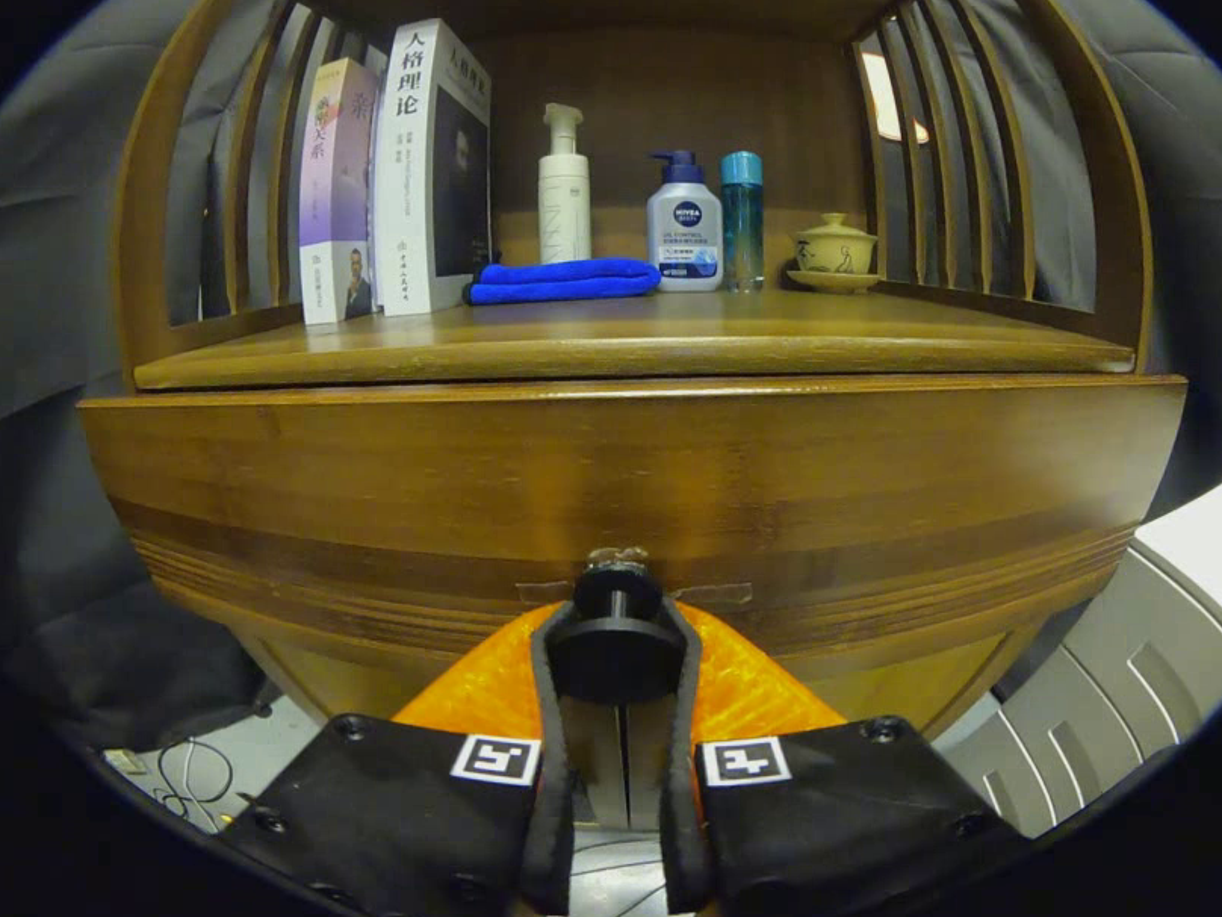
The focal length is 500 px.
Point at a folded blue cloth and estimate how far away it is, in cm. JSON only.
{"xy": [564, 280], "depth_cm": 33.5}
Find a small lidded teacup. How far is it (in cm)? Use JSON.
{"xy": [835, 250], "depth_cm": 37.6}
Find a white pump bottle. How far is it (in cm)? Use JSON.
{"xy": [563, 189], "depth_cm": 36.0}
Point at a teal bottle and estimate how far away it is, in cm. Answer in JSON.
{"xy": [741, 220], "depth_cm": 37.4}
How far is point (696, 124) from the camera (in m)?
0.424
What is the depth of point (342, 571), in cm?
17.2
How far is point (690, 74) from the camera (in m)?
0.403
